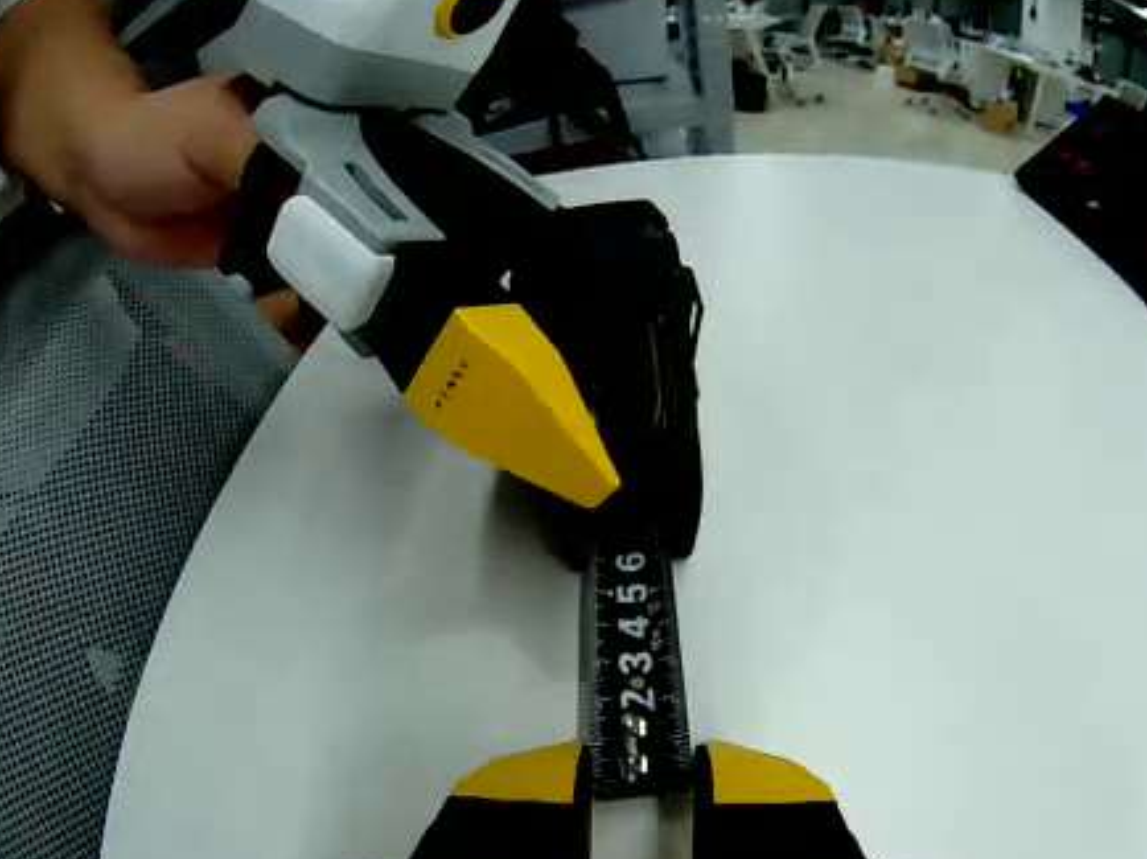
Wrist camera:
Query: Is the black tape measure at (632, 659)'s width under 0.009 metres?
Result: No
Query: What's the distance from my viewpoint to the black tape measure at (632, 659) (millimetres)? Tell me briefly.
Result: Looking through the camera, the black tape measure at (632, 659) is about 124 millimetres away.
